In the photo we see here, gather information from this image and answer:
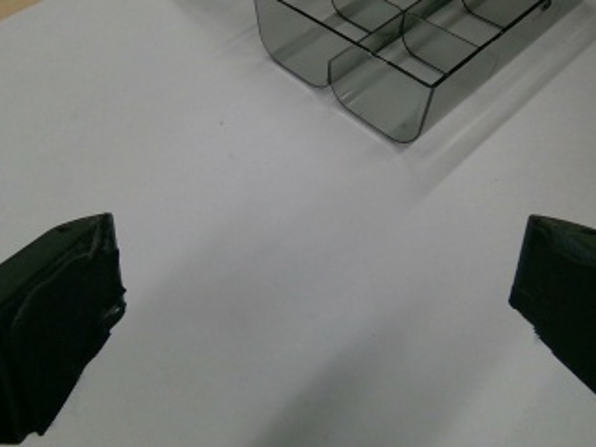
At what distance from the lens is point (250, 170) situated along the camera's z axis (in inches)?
8.33

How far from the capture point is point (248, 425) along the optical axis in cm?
15.1

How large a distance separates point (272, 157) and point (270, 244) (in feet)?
0.171

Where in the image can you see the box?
(395,64)

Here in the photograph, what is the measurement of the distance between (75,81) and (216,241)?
0.158 m

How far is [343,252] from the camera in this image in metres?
0.185

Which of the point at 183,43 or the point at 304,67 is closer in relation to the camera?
the point at 304,67

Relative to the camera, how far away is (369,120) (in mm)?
220

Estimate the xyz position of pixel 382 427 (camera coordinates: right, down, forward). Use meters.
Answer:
(0.031, 0.075, 0.149)

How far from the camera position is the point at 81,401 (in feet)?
0.517

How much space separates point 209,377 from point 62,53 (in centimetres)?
24.4

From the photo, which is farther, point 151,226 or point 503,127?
point 503,127

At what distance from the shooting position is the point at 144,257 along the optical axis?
188 mm

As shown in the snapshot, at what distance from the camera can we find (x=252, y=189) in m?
0.206

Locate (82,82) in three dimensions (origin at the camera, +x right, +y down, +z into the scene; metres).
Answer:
(-0.138, -0.090, 0.254)

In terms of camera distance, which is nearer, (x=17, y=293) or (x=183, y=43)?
(x=17, y=293)

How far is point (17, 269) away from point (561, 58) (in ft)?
0.950

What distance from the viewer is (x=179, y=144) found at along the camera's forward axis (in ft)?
0.733
